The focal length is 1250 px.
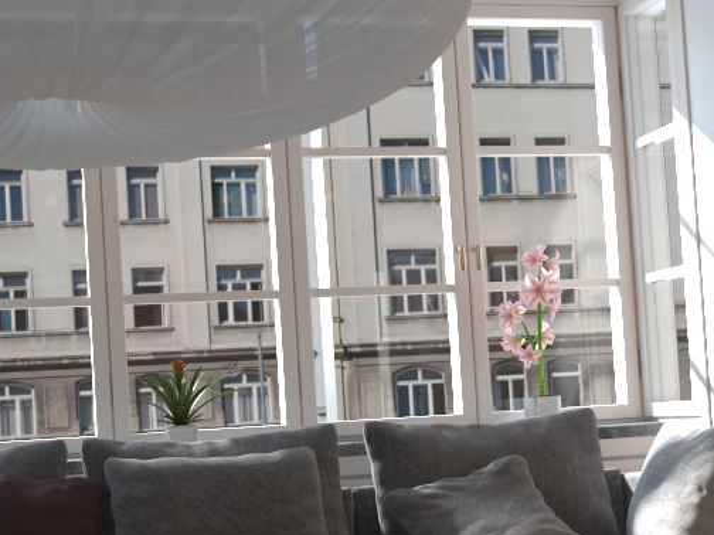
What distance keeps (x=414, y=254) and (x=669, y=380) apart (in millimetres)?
25858

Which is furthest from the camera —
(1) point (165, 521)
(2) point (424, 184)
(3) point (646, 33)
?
(2) point (424, 184)

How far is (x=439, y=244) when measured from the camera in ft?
181

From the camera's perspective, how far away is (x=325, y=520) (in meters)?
3.86

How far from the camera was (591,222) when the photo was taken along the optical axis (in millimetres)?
53990

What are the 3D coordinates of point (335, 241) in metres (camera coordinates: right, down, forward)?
(-0.98, -1.14, 55.89)

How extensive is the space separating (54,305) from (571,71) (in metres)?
52.2

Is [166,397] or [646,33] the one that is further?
[646,33]

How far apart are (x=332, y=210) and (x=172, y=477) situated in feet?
172

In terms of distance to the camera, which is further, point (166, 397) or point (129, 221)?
point (129, 221)

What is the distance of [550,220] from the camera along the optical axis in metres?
54.4

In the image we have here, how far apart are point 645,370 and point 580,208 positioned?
50027mm

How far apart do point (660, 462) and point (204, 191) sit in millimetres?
55973

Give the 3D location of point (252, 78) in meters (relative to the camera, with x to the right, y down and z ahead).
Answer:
(-0.16, -0.30, 2.00)

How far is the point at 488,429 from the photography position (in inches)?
164

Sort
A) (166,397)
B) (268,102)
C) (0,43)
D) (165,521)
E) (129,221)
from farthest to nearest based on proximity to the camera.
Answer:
(129,221)
(166,397)
(165,521)
(268,102)
(0,43)

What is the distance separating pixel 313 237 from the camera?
5826cm

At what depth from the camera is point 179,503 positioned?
365 cm

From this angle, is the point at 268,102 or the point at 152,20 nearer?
the point at 152,20

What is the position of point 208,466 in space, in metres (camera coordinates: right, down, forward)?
(-0.45, 0.60, 3.76)

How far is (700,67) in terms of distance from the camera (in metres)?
4.54

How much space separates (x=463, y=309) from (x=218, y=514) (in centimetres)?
153

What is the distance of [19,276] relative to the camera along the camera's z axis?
5897 cm
